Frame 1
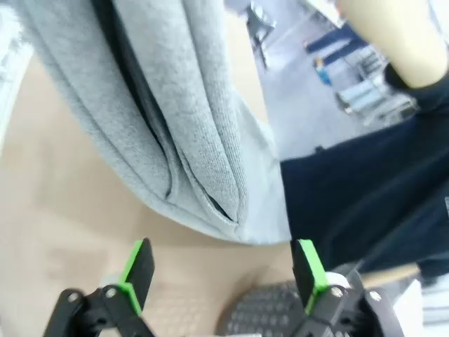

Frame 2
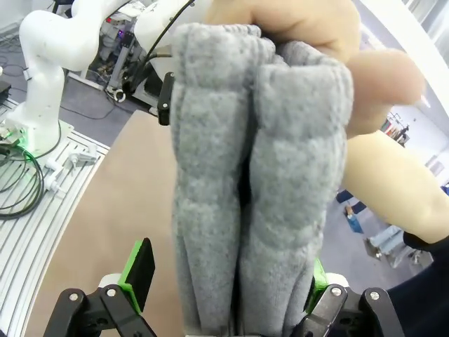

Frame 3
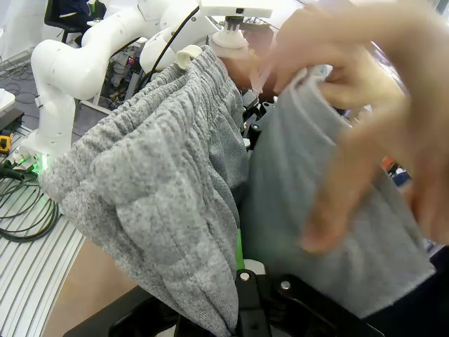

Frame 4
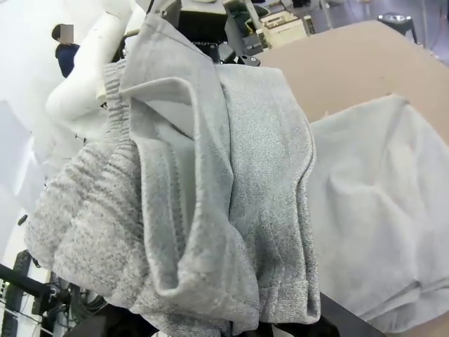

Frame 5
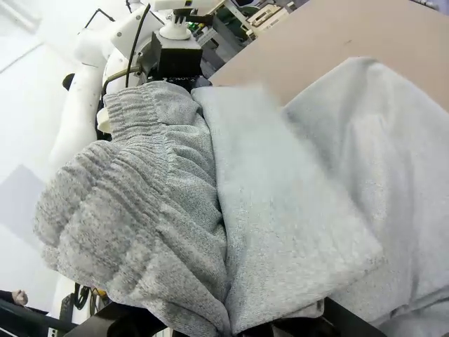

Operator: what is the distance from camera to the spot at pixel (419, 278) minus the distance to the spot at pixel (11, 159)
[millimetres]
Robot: -1677 mm.
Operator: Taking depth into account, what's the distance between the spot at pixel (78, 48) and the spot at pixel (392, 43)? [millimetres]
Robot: 920 mm.
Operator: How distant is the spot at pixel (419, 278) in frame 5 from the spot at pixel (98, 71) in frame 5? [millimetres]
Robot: 938 mm.
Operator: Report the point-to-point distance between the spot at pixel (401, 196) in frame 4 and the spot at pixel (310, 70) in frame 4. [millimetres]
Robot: 369 mm.
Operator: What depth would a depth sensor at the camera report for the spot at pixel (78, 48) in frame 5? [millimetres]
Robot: 719 mm.
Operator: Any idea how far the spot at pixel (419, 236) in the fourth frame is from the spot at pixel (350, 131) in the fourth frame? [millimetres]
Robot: 200 mm.
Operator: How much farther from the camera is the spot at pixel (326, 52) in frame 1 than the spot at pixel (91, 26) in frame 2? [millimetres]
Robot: 2947 mm.
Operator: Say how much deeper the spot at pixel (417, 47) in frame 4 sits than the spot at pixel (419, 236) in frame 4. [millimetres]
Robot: 191 mm.
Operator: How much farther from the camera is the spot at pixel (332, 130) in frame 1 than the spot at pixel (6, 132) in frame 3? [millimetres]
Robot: 2214 mm.
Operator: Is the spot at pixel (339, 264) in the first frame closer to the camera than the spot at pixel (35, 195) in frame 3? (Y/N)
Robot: Y.
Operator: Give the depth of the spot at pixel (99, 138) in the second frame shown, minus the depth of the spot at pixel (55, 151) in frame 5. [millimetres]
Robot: 1243 mm.
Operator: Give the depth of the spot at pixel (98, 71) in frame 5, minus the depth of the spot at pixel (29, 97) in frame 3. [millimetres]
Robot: -1159 mm.
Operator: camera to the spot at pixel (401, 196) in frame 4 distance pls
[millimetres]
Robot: 268 mm.
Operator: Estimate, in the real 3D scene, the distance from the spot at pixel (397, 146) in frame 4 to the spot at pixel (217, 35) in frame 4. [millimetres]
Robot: 291 mm.
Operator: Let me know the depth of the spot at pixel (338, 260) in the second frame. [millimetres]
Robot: 2444 mm.
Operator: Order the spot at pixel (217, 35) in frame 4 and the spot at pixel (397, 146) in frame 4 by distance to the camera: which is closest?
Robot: The spot at pixel (217, 35) in frame 4.
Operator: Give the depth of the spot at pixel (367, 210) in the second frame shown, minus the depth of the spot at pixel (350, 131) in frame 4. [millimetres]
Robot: 3557 mm.
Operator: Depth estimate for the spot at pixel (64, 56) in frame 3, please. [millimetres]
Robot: 474 mm.
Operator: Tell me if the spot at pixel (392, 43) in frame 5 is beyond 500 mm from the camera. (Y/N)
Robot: N.
